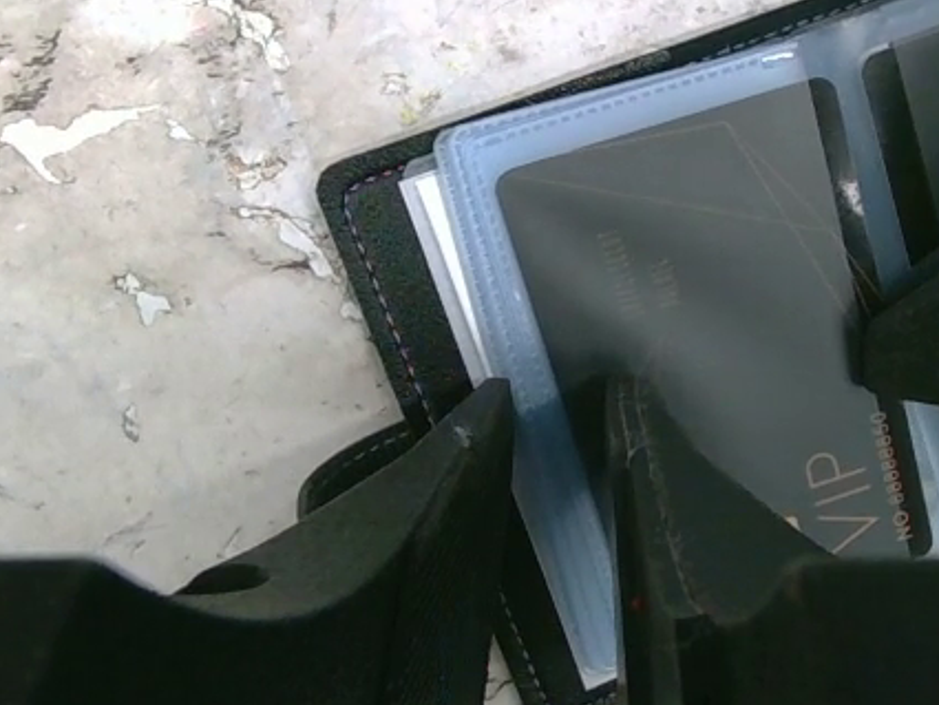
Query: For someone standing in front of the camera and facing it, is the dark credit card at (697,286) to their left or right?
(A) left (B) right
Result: (A)
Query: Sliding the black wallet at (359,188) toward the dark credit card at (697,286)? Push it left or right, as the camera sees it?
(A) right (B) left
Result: (A)
